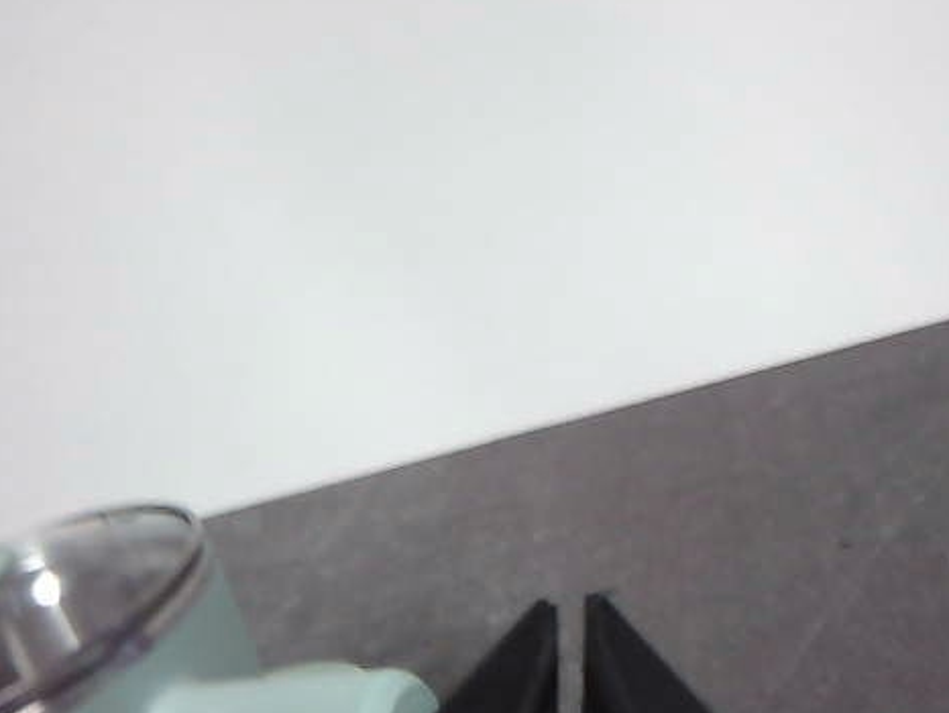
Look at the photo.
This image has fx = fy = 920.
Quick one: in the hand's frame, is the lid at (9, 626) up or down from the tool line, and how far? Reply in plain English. For the arm to point straight at the lid at (9, 626), its up/down shift in the gripper's frame is 4.0 inches down.
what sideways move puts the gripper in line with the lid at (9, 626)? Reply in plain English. Relative to the jaws, the side-to-side position of the lid at (9, 626) is 7.2 inches left.
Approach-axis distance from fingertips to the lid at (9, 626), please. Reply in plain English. Measured along the approach axis, the fingertips are short of the lid at (9, 626) by 5.9 inches.
